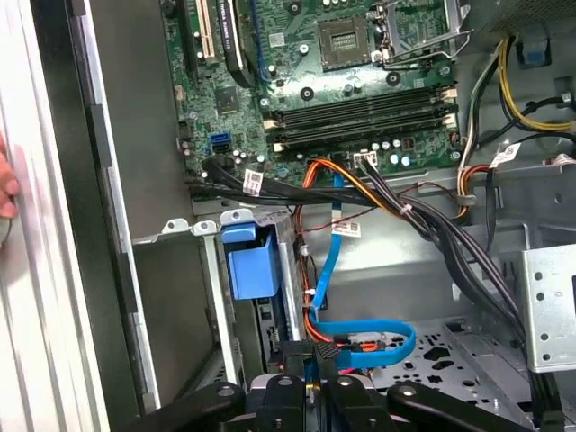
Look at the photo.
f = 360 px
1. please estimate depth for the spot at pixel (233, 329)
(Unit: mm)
200 mm
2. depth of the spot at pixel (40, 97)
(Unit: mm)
364 mm
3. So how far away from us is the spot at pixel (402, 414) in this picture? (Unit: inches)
4 in
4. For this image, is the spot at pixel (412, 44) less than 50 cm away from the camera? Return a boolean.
True
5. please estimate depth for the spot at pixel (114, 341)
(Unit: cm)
18 cm
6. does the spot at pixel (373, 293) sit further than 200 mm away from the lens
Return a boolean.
True
